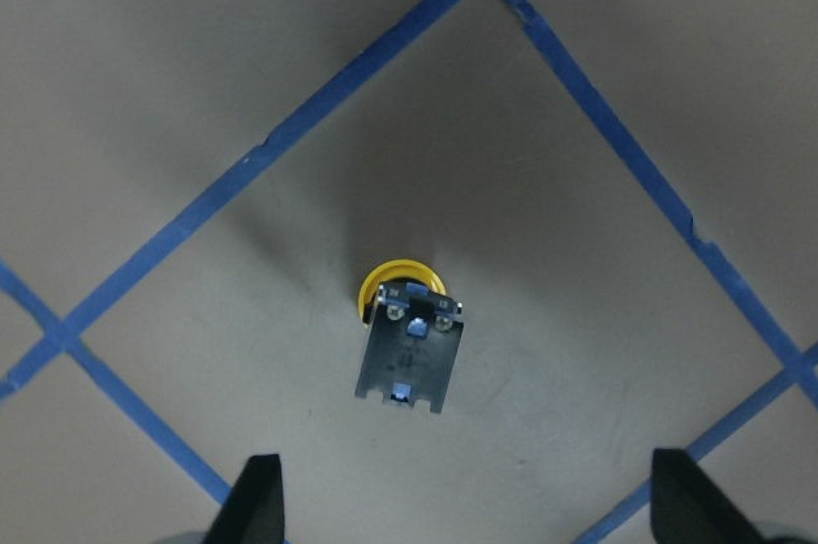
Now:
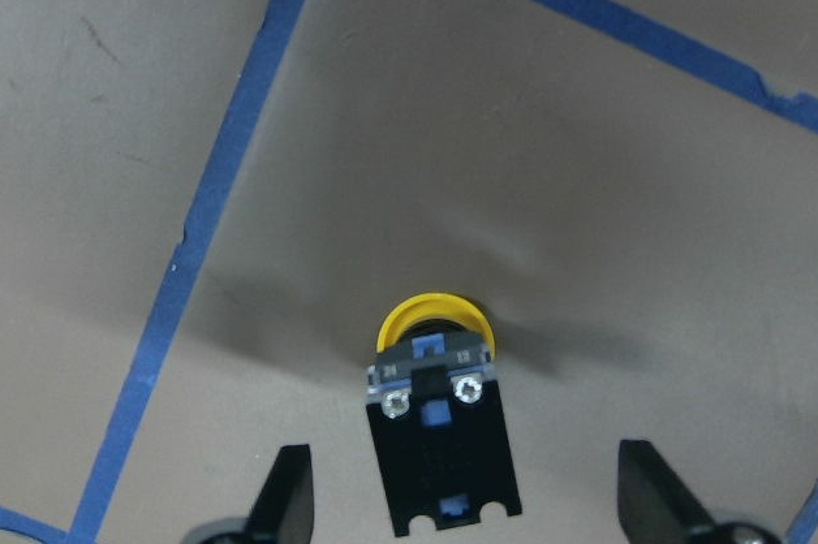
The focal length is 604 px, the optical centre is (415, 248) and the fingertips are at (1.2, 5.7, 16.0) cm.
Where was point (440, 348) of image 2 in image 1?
[425, 294]
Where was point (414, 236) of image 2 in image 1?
[425, 218]
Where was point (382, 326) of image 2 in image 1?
[374, 269]
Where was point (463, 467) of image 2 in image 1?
[418, 369]
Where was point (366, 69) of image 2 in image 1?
[448, 90]
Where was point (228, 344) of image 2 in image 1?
[256, 234]
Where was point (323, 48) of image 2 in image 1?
[427, 63]
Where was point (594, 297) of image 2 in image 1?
[524, 315]
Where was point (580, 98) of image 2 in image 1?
[576, 179]
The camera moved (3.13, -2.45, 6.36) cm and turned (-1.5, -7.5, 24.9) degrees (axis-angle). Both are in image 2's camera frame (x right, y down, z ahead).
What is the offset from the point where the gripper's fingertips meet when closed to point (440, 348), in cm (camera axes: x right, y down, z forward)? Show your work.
Match in image 1: (425, 294)
Lens distortion: small
Without the rotation = (425, 294) rotated by (1.5, 7.5, -24.9) degrees = (518, 253)
Disparity in y = 253 - 348 = -95 px
Pixels from centre = 253 - 248 = 5 px
Depth = (focal length * move down - pixels from centre * move ahead) / disparity = (604 * (-2.45) - 5 * 6.36) / (-95) = (-1479.8 - 31.8) / (-95) = -1511.6 / (-95) = 15.9 cm
Right of the camera = (x - centre x) * depth / focal length = (440 - 415) * 15.9 / 604 = 0.7 cm
Down from the camera = (y - centre y) * depth / focal length = (348 - 248) * 15.9 / 604 = 2.6 cm
From the fingertips = (right, down, depth) - fingertips = (0.7, 2.6, 15.9) - (1.2, 5.7, 16.0) = (-0.5, -3.1, -0.1) cm
If I closed now, would that point be between the fingertips? no
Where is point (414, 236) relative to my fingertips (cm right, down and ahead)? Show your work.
Match in image 1: (425, 218)
Lens distortion: small
Without the rotation = (425, 218) rotated by (1.5, 7.5, -24.9) degrees = (485, 184)
Disparity in x = 485 - 414 = 71 px
Pixels from centre = 485 - 415 = 70 px
Depth = (focal length * move right - pixels from centre * move ahead) / disparity = (604 * 3.13 - 70 * 6.36) / 71 = (1890.52 - 445.2) / 71 = 1445.32 / 71 = 20.4 cm
Right of the camera = (x - centre x) * depth / focal length = (414 - 415) * 20.4 / 604 = 0.0 cm
Down from the camera = (y - centre y) * depth / focal length = (236 - 248) * 20.4 / 604 = -0.4 cm
From the fingertips = (right, down, depth) - fingertips = (0.0, -0.4, 20.4) - (1.2, 5.7, 16.0) = (-1.2, -6.1, 4.4) cm
If I closed now, would that point be between the fingertips? no
